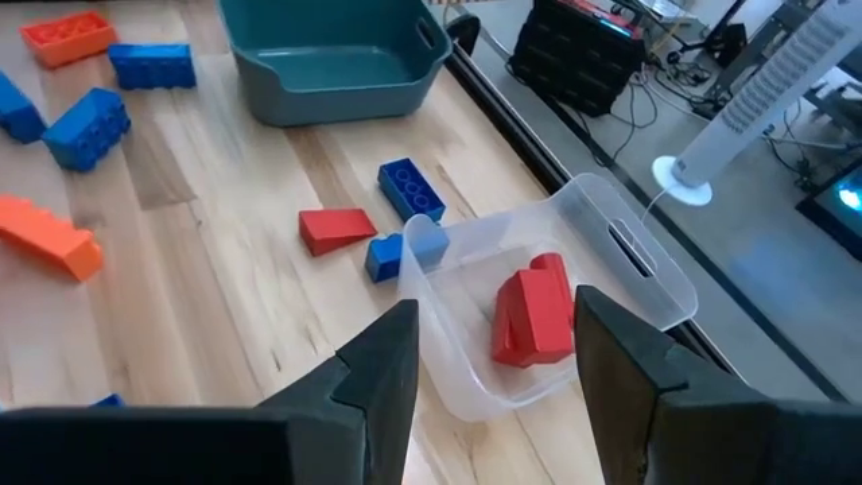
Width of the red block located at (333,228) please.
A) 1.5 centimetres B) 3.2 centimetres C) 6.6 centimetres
B)
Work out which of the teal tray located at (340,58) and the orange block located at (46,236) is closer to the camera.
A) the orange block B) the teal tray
A)
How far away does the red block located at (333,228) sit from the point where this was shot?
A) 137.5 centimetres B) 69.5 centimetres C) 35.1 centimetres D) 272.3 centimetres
C)
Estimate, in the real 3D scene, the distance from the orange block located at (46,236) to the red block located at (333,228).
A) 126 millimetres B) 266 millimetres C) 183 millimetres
C)
